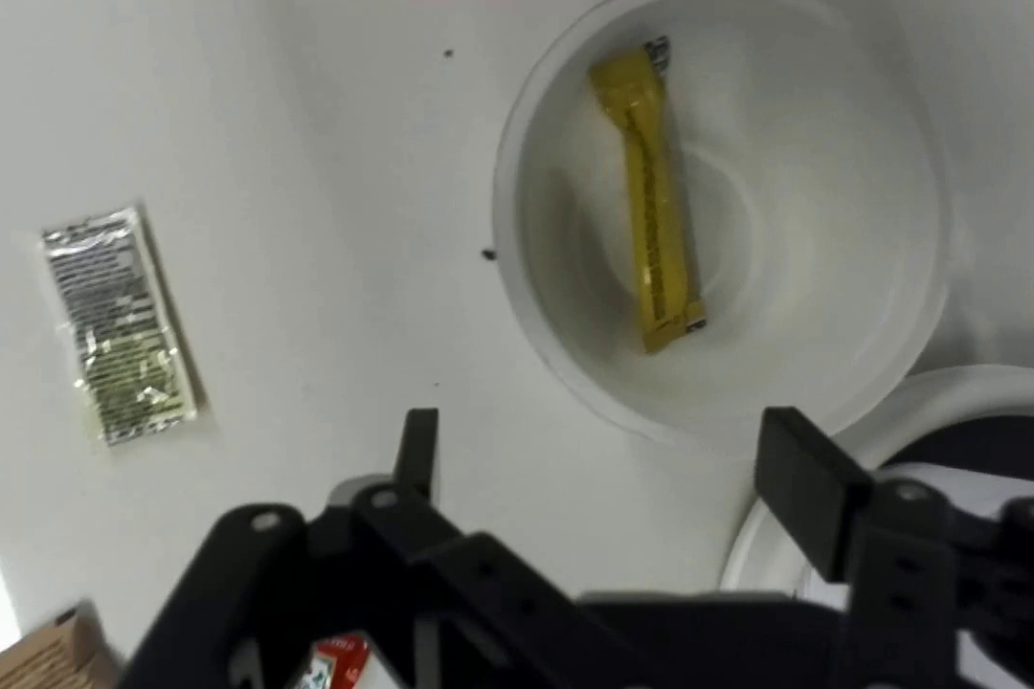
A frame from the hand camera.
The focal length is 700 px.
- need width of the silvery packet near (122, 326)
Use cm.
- Around 4 centimeters, I'd say.
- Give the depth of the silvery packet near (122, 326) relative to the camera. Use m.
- Somewhere near 0.24 meters.
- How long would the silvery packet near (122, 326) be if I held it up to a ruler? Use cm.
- I'd say 8 centimeters.
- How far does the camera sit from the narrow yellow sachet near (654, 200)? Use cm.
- Somewhere near 26 centimeters.
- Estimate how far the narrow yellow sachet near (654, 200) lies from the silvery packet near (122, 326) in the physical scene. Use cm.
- Close to 20 centimeters.
